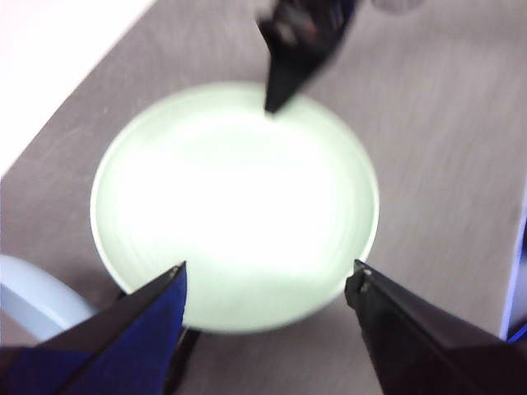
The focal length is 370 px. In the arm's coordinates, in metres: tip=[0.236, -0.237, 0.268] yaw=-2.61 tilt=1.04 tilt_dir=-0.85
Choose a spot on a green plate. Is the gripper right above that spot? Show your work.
Green plate: at (227, 188)
Going straight down, the gripper lands: below the image
Error right in the image ~ -0.073 m
Error up in the image ~ 0.142 m
Image right, in the arm's axes = (cos(yaw), sin(yaw)) = (cos(-2.61), sin(-2.61)) = (-0.862, -0.507)
Image up, in the arm's axes = (-sin(yaw), cos(yaw)) = (0.507, -0.862)
Move = error right * image right + error up * image up = -0.073 * (-0.862, -0.507) + 0.142 * (0.507, -0.862) = (0.135, -0.085) m
Target = tip + move = (0.236, -0.237) + (0.135, -0.085) = (0.371, -0.322) m
Distance to move = sqrt(0.135**2 + (-0.085)**2) = 0.160 m
Lined up (within 0.02 m)? 0.160 >= 0.02, so no
